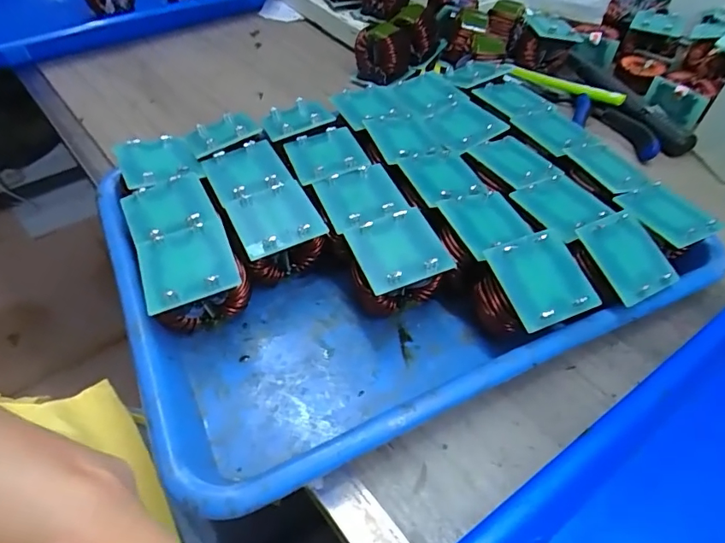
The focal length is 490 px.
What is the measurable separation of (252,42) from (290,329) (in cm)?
39.3

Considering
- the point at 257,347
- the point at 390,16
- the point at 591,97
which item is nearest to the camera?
the point at 257,347

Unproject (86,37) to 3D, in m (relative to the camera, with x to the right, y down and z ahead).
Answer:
(-0.287, -0.244, 0.507)

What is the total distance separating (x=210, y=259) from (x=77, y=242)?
1.409 metres

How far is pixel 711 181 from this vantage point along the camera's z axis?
39.1 centimetres

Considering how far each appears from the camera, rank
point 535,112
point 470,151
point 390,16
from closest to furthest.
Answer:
point 470,151 → point 535,112 → point 390,16

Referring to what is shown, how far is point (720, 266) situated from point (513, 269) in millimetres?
140

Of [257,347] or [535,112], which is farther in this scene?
[535,112]

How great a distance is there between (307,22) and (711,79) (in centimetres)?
41.6

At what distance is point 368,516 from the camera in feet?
0.697

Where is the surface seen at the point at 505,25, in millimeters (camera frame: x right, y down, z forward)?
(143, -246, 486)

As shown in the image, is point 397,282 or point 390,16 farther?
point 390,16

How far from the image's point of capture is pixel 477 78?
0.378 metres

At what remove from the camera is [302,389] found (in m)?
0.252

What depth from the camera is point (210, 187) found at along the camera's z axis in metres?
0.292

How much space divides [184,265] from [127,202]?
6.8 cm

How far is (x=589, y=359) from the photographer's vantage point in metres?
0.271

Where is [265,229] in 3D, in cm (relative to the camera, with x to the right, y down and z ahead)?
(-5.3, -2.3, 26.6)

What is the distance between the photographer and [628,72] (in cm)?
46.8

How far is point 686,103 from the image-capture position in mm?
427

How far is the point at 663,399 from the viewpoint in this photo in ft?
0.749

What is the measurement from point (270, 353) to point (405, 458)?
0.089 m

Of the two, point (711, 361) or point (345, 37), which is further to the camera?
point (345, 37)
